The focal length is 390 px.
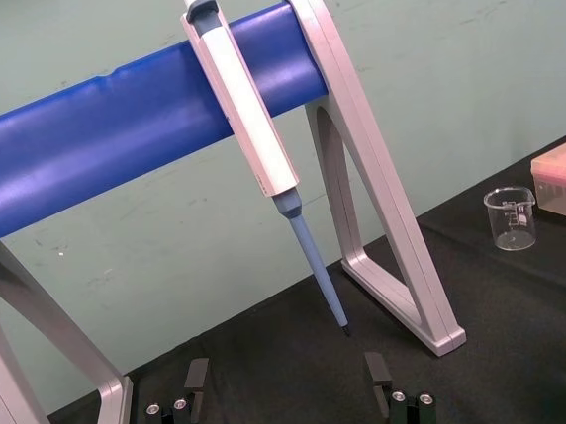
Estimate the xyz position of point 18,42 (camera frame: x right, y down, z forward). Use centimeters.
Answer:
(-36.8, -23.7, 53.7)

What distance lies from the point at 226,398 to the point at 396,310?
6.16 inches

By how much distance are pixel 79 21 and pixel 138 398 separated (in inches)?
20.16

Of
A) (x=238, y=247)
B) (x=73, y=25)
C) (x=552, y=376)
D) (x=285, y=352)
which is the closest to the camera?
(x=552, y=376)

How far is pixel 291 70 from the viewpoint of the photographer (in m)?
0.26

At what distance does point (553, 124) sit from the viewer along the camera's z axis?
0.87m

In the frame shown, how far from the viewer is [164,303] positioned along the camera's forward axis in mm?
689

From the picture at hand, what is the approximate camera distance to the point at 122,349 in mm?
685

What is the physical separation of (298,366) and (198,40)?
0.25 metres

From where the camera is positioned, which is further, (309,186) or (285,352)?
(309,186)

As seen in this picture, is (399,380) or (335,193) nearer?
(399,380)

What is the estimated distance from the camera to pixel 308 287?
414 mm

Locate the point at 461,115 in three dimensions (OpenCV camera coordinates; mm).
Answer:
(353, -192, 787)

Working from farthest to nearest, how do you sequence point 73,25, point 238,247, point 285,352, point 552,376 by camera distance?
point 238,247 → point 73,25 → point 285,352 → point 552,376

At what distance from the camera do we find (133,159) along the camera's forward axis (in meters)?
0.26

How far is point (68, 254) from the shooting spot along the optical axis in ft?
2.03

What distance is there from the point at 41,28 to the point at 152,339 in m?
0.52

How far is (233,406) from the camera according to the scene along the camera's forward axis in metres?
0.31

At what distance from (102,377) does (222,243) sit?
0.35 metres

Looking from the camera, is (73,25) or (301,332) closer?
(301,332)

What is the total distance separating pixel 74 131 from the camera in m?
0.25

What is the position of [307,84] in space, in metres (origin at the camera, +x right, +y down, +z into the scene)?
(0.016, -0.084, 0.260)

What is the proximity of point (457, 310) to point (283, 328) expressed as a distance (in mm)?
153
